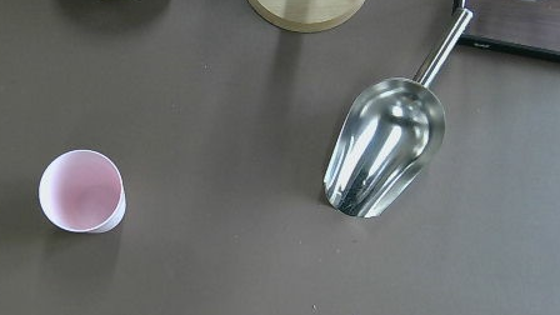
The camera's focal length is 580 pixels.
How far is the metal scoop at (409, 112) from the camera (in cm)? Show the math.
Physical size ~ 9.0 cm
Edge pixels: (364, 90), (444, 130)
Apparent size = sqrt((444 - 364)**2 + (130 - 90)**2) = 89 px
Depth = focal length * physical size / apparent size = 580 * 9.0 / 89 = 58.7 cm
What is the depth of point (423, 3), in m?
0.653
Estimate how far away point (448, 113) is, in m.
0.628
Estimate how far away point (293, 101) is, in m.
0.629
